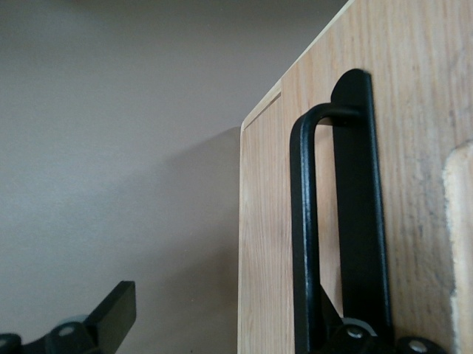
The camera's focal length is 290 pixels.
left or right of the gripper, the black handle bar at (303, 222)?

right

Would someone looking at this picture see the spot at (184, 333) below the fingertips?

yes

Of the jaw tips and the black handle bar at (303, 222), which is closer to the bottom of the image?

the jaw tips

